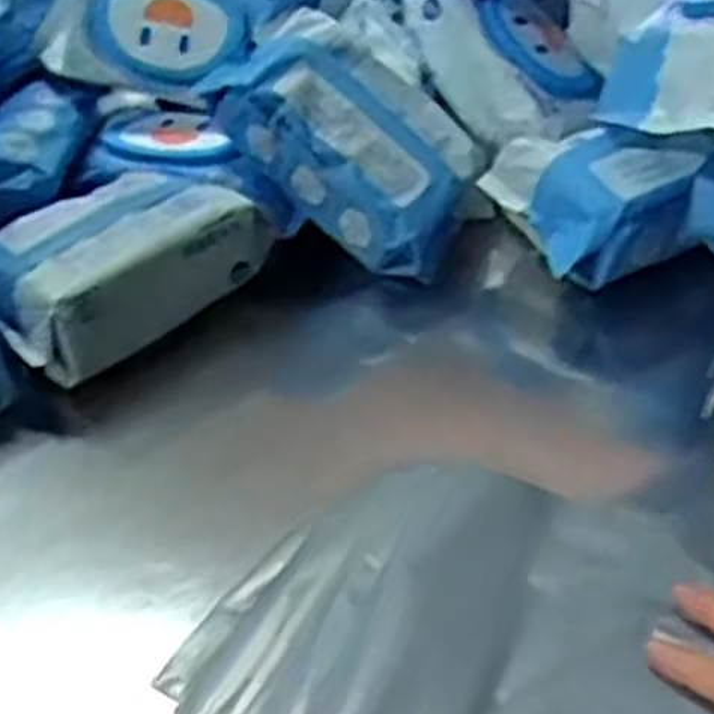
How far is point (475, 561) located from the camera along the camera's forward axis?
1.884 feet

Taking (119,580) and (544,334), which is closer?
(119,580)

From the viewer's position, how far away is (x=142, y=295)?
0.719 metres

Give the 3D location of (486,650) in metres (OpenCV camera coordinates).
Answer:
(0.058, 0.131, 0.529)

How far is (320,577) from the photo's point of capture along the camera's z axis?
573 millimetres

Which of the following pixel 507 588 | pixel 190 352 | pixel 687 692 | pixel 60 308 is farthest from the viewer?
pixel 190 352

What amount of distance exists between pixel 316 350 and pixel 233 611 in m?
0.268

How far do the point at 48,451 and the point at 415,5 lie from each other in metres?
0.440

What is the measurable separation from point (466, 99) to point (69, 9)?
0.946 feet

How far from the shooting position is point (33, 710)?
2.382 ft

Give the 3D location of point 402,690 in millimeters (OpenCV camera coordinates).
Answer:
(19, 143, 505)

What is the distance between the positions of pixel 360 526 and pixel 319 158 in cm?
27.5

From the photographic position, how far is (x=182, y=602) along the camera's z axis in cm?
74.8

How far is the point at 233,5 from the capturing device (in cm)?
80.8

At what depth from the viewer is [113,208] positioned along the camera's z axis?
2.473 ft

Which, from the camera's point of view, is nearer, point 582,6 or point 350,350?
point 582,6

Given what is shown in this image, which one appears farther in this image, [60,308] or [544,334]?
[544,334]

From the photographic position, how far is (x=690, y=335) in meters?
0.749

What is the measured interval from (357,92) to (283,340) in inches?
6.78

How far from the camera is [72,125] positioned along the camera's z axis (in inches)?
33.10

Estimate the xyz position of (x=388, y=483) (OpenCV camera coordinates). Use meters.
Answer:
(0.016, 0.066, 0.615)

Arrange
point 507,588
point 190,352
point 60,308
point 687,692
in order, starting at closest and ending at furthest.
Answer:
point 687,692 < point 507,588 < point 60,308 < point 190,352

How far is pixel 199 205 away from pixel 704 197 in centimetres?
31.0
